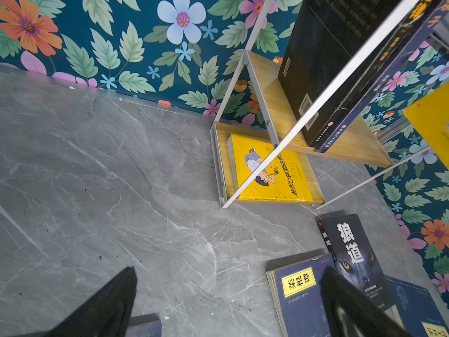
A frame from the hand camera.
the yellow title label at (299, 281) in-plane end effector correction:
right 5.6 inches / down 10.3 inches
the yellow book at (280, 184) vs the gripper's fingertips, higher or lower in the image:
higher
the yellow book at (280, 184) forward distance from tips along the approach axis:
12.4 inches
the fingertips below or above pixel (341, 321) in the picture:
above
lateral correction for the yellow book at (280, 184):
right
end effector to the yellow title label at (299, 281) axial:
7.0 inches
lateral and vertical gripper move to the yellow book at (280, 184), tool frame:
right 4.9 inches / down 5.3 inches
